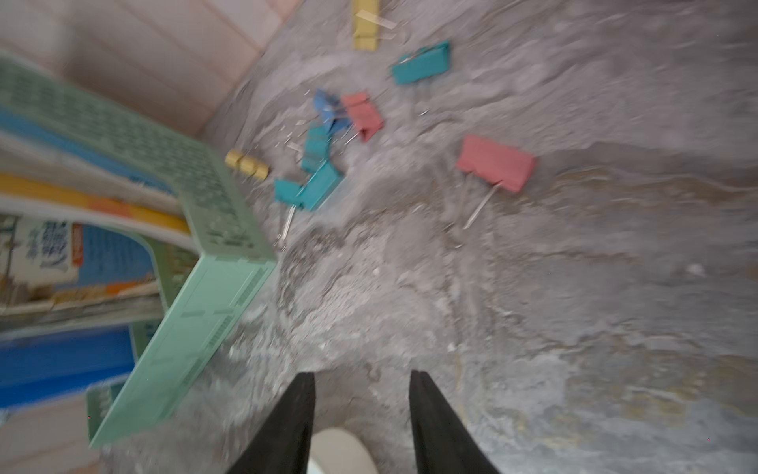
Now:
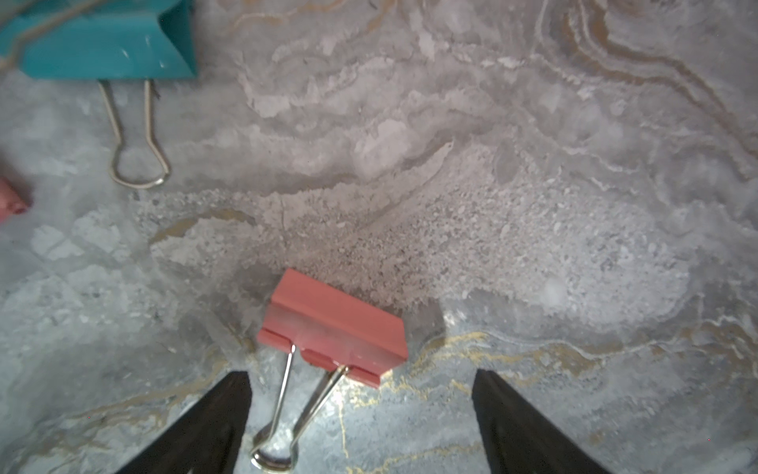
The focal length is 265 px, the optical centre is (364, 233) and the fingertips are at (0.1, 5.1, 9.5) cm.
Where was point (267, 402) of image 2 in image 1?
[453, 208]
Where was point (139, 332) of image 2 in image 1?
[405, 173]
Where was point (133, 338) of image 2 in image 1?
[402, 175]
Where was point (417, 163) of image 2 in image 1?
[552, 79]
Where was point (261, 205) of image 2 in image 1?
[465, 114]
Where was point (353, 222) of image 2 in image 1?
[511, 114]
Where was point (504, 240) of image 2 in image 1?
[618, 109]
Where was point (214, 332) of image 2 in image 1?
[435, 172]
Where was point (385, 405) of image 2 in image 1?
[524, 216]
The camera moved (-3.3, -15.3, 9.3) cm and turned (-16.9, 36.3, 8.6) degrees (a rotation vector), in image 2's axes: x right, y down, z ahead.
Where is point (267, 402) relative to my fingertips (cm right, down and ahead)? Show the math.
Same point in image 1: (453, 208)
Lens distortion: small
Corrected for the turn = (453, 208) rotated by (16.9, -36.3, -8.6) degrees = (267, 121)
Disparity in y = 121 - 402 = -281 px
Pixels from centre = 121 - 233 = -112 px
Depth = (focal length × move down - pixels from centre × move ahead) / disparity = (265 × (-15.3) - (-112) × 9.3) / (-281) = (-4054.5 - (-1041.6)) / (-281) = -3012.9 / (-281) = 10.7 cm
Right of the camera ≈ -3.9 cm
Down from the camera ≈ 6.4 cm
From the fingertips = (right, down, depth) - fingertips = (-3.9, 6.4, 10.7) - (0.1, 5.1, 9.5) = (-4.0, 1.3, 1.2) cm
Between the fingers? maybe
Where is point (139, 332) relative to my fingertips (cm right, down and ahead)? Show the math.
Same point in image 1: (405, 173)
Lens distortion: small
Corrected for the turn = (405, 173) rotated by (16.9, -36.3, -8.6) degrees = (198, 72)
Disparity in y = 72 - 332 = -260 px
Pixels from centre = 72 - 233 = -161 px
Depth = (focal length × move down - pixels from centre × move ahead) / disparity = (265 × (-15.3) - (-161) × 9.3) / (-260) = (-4054.5 - (-1497.3)) / (-260) = -2557.2 / (-260) = 9.8 cm
Right of the camera ≈ -8.3 cm
Down from the camera ≈ 3.4 cm
From the fingertips = (right, down, depth) - fingertips = (-8.3, 3.4, 9.8) - (0.1, 5.1, 9.5) = (-8.4, -1.7, 0.3) cm
Between the fingers? no
